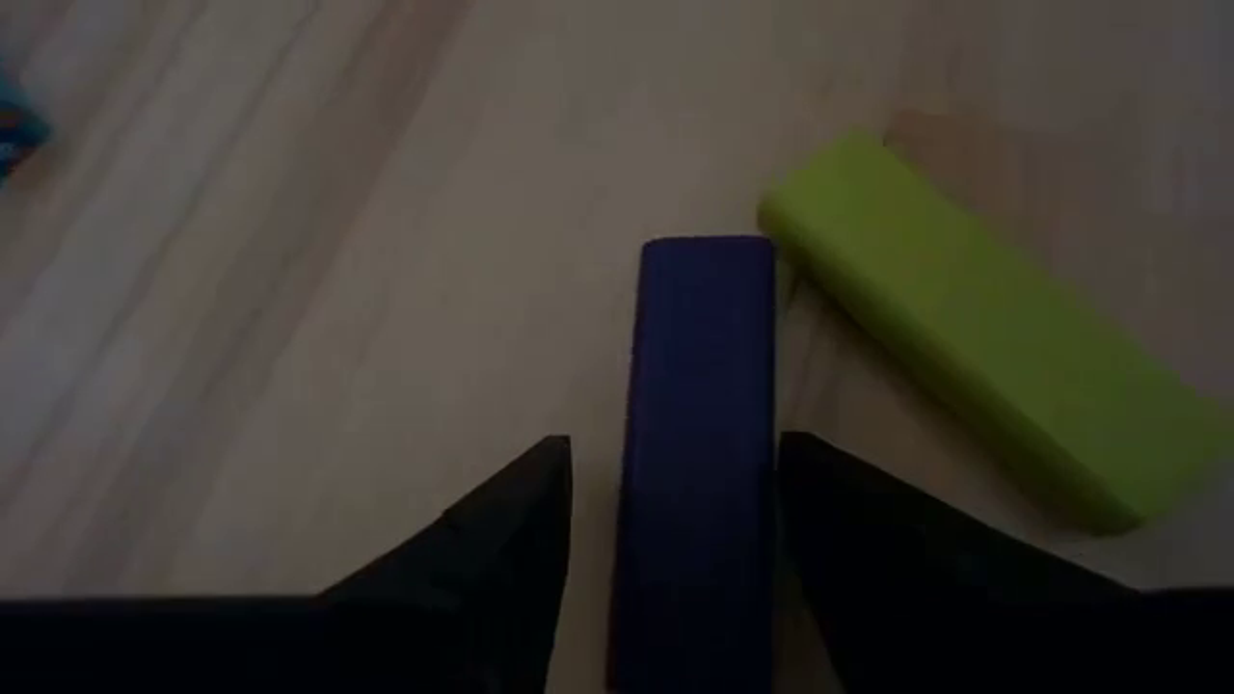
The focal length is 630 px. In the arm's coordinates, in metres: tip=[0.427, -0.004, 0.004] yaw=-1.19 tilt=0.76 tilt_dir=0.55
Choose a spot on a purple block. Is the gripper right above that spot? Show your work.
Purple block: at (702, 415)
Spot straight below the gripper: (679, 461)
Offset right in the picture ≈ 0.005 m
Offset up in the picture ≈ 0.004 m
Picture right, in the arm's axes = (cos(yaw), sin(yaw)) = (cos(-1.19), sin(-1.19)) = (0.372, -0.928)
Picture up, in the arm's axes = (-sin(yaw), cos(yaw)) = (0.928, 0.372)
Move = offset right * picture right + offset up * picture up = 0.005 * (0.372, -0.928) + 0.004 * (0.928, 0.372) = (0.006, -0.003) m
New position = tip + move = (0.427, -0.004) + (0.006, -0.003) = (0.433, -0.007) m
Distance to move = sqrt(0.006^2 + (-0.003)^2) = 0.007 m
Lined up (within 0.02 m)? 0.007 < 0.02, so yes
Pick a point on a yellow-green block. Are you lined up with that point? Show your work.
Yellow-green block: at (974, 367)
Spot straight below the gripper: (679, 461)
Offset right in the picture ≈ 0.046 m
Offset up in the picture ≈ 0.010 m
Picture right, in the arm's axes = (cos(yaw), sin(yaw)) = (cos(-1.19), sin(-1.19)) = (0.372, -0.928)
Picture up, in the arm's axes = (-sin(yaw), cos(yaw)) = (0.928, 0.372)
Move = offset right * picture right + offset up * picture up = 0.046 * (0.372, -0.928) + 0.010 * (0.928, 0.372) = (0.026, -0.039) m
New position = tip + move = (0.427, -0.004) + (0.026, -0.039) = (0.453, -0.043) m
Distance to move = sqrt(0.026^2 + (-0.039)^2) = 0.047 m
Lined up (within 0.02 m)? 0.047 >= 0.02, so no
